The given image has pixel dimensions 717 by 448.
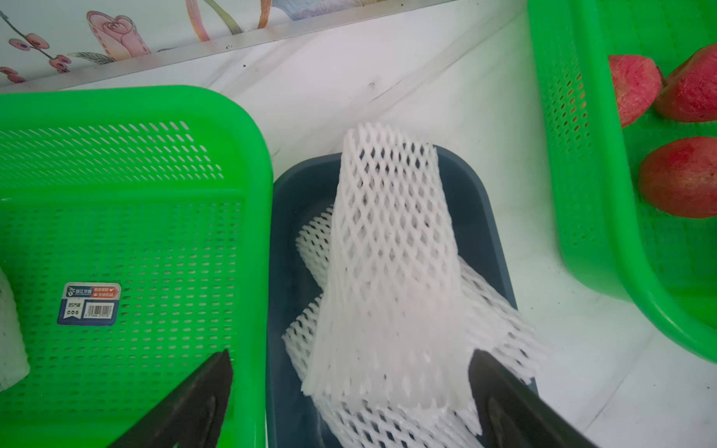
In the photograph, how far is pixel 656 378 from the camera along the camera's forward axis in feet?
0.727

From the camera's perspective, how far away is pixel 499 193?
24.7 centimetres

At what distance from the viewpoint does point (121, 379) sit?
8.61 inches

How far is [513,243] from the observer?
23.9 centimetres

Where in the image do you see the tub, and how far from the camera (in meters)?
(482, 218), 0.181 meters

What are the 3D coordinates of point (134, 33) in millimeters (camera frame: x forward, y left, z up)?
(280, 250, 199)

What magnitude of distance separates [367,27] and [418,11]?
60mm

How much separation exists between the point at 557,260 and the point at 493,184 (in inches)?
3.25

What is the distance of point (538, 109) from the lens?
0.262 metres

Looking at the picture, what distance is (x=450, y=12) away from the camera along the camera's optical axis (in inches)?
11.19

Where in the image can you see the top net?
[389,255]

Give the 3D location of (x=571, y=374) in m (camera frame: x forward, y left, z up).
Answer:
(0.222, -0.175, -0.116)

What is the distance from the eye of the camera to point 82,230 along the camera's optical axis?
24.1 cm

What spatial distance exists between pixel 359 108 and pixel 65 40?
32.9 cm

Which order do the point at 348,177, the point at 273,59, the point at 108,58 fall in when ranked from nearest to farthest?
the point at 348,177 < the point at 273,59 < the point at 108,58

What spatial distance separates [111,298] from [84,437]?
0.330 ft

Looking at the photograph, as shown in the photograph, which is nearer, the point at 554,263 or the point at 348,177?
the point at 348,177

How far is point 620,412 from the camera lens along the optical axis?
217 millimetres

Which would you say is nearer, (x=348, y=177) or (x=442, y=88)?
(x=348, y=177)
